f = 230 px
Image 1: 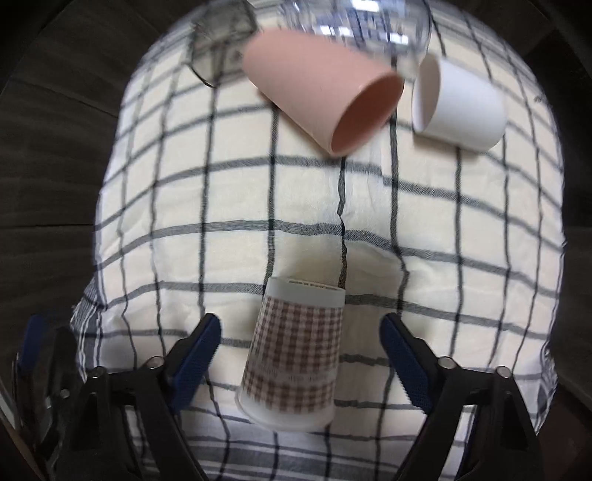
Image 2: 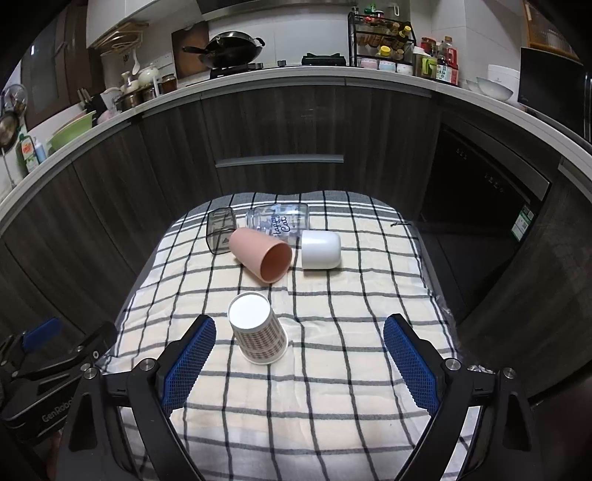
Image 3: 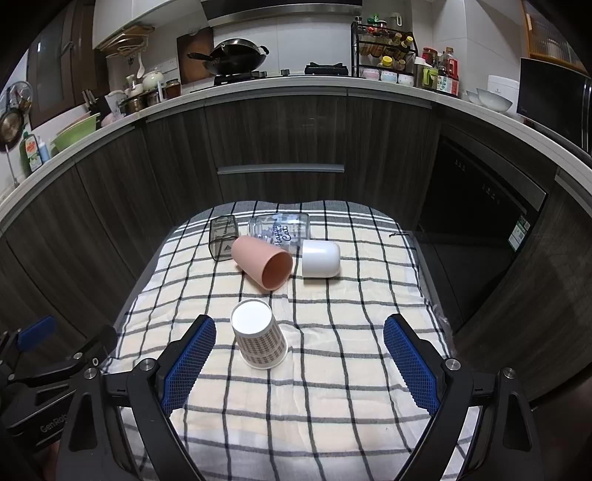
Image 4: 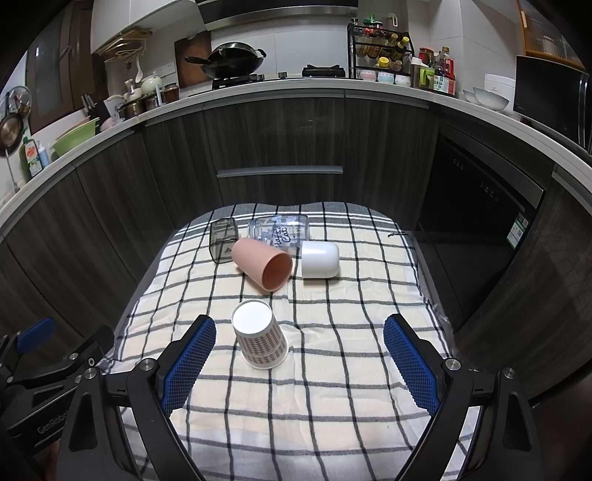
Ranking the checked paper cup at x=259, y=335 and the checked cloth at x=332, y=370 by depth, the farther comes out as the checked cloth.
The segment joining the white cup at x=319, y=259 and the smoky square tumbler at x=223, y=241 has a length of 19.7 cm.
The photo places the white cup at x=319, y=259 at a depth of 38.6 cm.
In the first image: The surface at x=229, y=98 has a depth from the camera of 17.1 cm.
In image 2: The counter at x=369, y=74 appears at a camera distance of 62.4 cm.
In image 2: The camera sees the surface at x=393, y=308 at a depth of 34.0 cm.
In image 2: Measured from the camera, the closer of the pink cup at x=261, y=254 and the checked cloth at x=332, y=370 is the checked cloth.
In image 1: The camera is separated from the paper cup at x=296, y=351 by 11.8 cm.
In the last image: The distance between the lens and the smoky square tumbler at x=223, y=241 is 44.0 cm.
